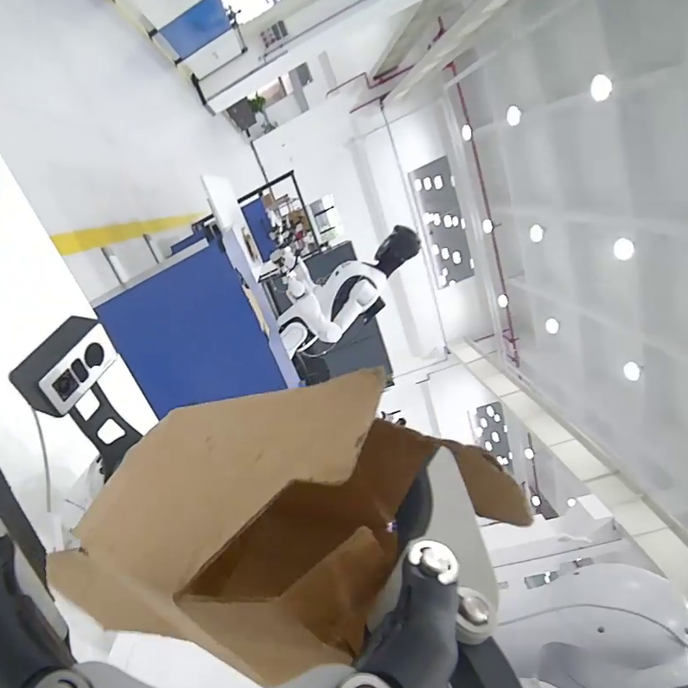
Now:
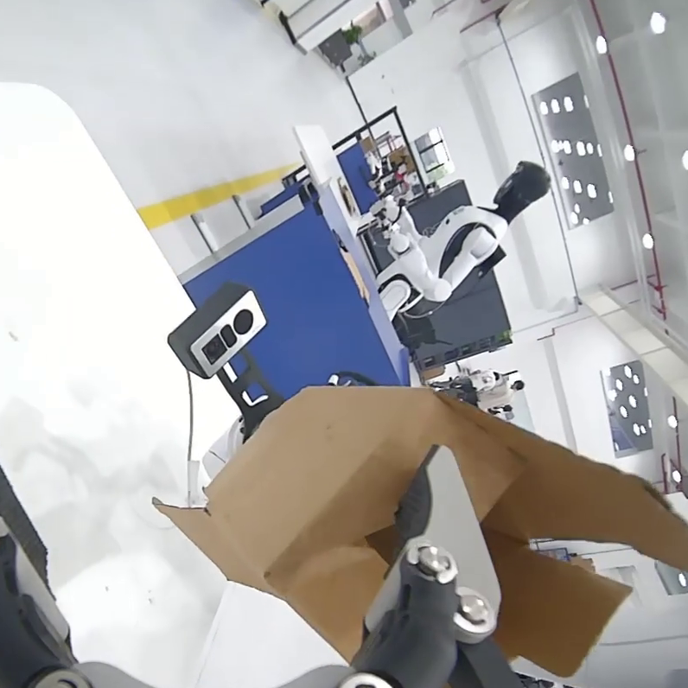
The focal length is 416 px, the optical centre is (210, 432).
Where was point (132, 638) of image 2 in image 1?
hidden
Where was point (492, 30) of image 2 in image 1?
[376, 113]
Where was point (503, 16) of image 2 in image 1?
[386, 102]
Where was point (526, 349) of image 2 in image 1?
[407, 391]
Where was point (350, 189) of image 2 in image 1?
[253, 238]
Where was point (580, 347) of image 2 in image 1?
[450, 390]
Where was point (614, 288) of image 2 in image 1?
[476, 340]
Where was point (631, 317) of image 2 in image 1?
[490, 365]
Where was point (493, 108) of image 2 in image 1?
[375, 181]
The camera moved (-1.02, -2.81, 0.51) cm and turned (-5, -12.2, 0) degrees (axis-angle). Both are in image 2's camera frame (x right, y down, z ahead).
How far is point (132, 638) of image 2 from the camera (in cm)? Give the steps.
Match in image 1: hidden, so can't triangulate
Depth: about 38.2 cm
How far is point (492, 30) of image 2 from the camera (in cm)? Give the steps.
Match in image 1: (376, 113)
Lens distortion: too large to triangulate
Depth: about 474.0 cm
